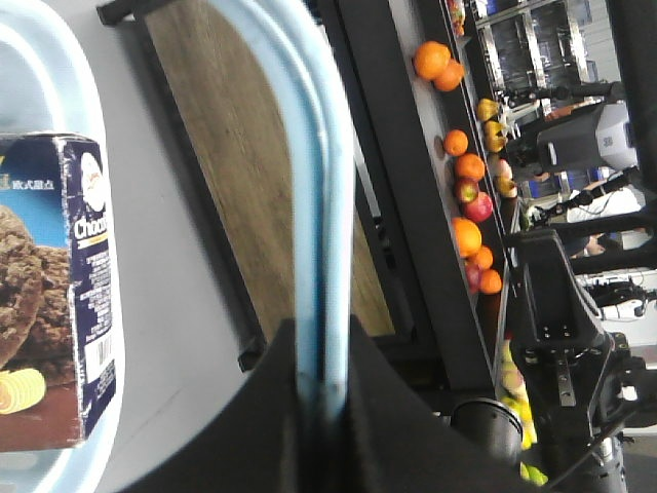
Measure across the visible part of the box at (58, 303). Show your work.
Real span ≈ 12.3 cm
Edges: (58, 135), (58, 448)
Apparent span = 448 - 135 = 313 px
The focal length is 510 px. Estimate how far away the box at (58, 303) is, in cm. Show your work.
Distance = focal length × real span / apparent span = 510 × 12.3 / 313 = 20.0 cm
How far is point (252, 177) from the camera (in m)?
1.220
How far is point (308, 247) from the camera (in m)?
0.090
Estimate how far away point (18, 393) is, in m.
0.201
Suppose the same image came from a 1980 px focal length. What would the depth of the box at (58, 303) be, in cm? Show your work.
Distance = focal length × real span / apparent span = 1980 × 12.3 / 313 = 77.8 cm
